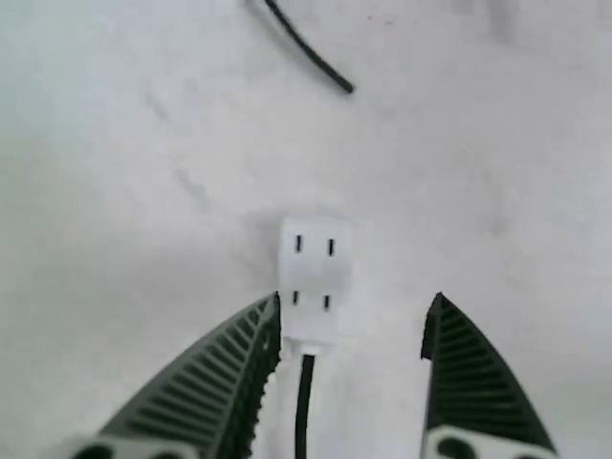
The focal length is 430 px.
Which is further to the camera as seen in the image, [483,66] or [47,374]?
[47,374]

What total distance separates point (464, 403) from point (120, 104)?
147 millimetres

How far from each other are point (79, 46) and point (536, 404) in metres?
0.236

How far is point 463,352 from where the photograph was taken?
99 mm

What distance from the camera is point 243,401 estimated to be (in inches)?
3.57

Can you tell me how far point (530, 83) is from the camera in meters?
0.153

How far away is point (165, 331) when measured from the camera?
190mm

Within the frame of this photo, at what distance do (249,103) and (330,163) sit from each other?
0.122 ft

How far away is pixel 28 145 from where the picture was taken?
0.551 feet

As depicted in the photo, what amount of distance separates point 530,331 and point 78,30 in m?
0.210

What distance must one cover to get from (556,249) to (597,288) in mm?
26

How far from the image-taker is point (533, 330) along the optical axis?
7.19 inches

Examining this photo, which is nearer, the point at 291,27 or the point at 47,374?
the point at 291,27

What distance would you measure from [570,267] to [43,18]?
219 mm

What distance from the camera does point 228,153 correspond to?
0.541 feet

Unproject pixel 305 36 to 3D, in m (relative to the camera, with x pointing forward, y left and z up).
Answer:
(0.151, -0.003, 0.065)

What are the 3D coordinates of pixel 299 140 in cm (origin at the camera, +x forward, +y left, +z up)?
(16.2, -0.1, 3.2)

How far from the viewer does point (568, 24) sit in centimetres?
14.6

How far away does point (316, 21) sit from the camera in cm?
14.9

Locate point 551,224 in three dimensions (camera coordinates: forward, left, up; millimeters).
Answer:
(168, -98, 0)
